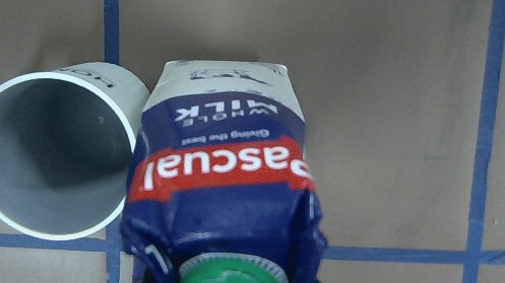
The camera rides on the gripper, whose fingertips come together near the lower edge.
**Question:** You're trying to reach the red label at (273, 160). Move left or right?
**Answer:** Right.

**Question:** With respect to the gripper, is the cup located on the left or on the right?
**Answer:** Left.

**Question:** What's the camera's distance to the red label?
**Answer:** 150 mm.

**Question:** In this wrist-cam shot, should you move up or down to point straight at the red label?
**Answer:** Up.

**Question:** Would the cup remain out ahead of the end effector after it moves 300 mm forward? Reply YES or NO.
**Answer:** NO.

